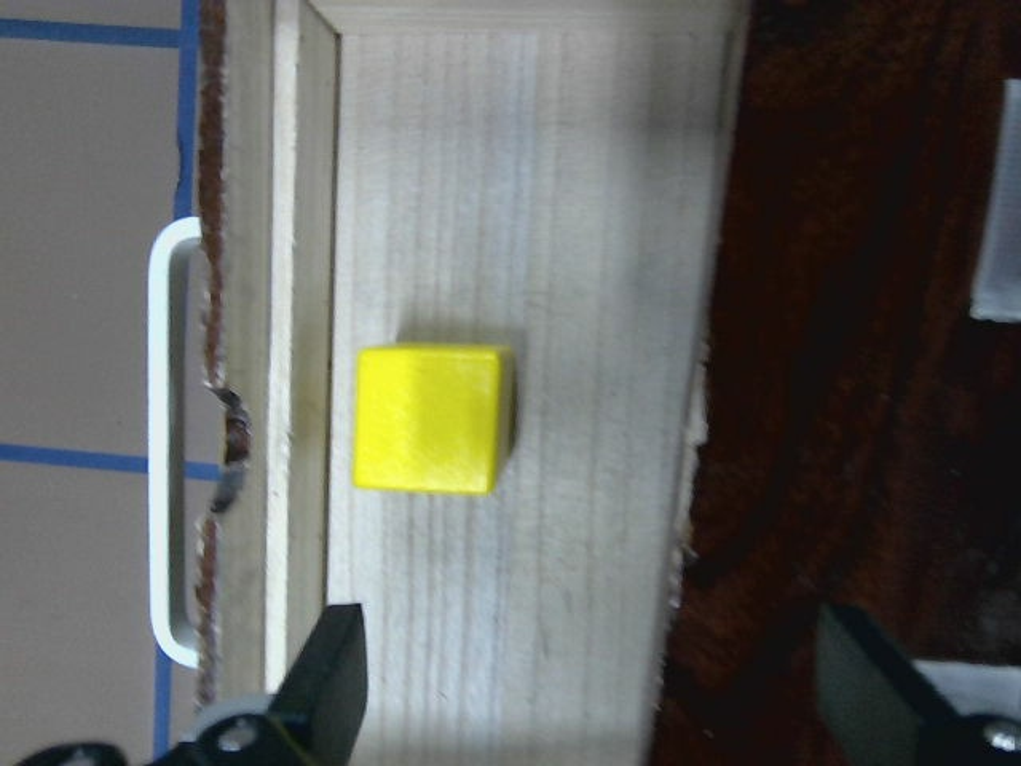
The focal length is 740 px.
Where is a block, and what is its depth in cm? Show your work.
Position in the image: (434, 402)
Opposite edges: (429, 492), (436, 345)
Span in the image = √((436 - 429)² + (492 - 345)²) = 147 px
Physical span ≈ 4.9 cm
Depth = focal length × physical span / span in the image = 740 × 4.9 / 147 = 24.7 cm
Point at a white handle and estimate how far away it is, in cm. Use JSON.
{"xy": [179, 240], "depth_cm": 25.9}
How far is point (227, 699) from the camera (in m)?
0.24
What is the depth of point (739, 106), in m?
0.19
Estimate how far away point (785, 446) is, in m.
0.20
